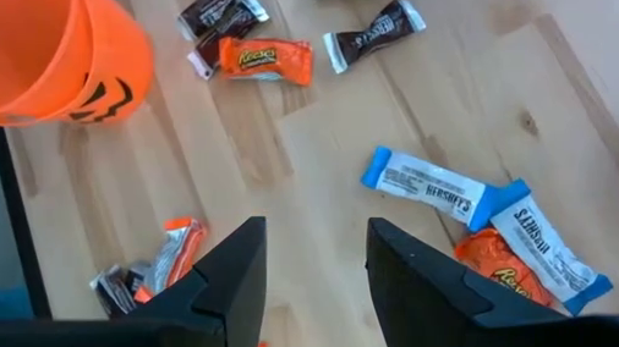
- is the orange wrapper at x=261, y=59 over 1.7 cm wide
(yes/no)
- Yes
